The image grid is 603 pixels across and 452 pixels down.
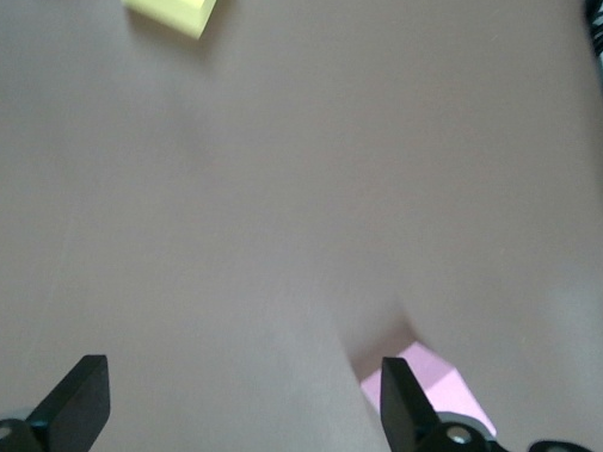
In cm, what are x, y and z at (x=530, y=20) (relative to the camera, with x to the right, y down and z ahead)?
(19.3, -17.4, 39.3)

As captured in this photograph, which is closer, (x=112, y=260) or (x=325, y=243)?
(x=112, y=260)

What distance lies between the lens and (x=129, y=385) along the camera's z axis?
34.2cm

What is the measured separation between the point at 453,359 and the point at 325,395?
113mm

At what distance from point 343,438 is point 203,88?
0.978 ft

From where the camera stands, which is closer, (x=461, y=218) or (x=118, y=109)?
(x=118, y=109)

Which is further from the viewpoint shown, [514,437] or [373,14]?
[514,437]

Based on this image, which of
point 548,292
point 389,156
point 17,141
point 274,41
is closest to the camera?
point 17,141

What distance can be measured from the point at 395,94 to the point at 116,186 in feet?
0.745

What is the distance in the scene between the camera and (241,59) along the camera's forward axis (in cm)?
34.0

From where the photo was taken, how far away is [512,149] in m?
0.399

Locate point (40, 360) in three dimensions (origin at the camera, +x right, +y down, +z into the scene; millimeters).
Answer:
(-189, 98, 325)

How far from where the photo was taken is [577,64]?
1.336 feet

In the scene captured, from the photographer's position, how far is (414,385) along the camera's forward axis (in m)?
0.132

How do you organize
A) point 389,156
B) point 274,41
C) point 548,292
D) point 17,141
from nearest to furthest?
1. point 17,141
2. point 274,41
3. point 389,156
4. point 548,292

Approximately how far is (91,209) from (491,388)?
0.360 metres

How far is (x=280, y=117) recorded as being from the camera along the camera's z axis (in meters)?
0.350

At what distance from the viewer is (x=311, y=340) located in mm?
369

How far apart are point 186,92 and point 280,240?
0.131m

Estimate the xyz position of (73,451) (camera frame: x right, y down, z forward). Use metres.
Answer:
(-0.062, 0.061, 0.124)

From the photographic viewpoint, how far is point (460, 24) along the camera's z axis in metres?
0.379

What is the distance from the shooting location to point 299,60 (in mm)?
351

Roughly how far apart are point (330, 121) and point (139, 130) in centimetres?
14.4
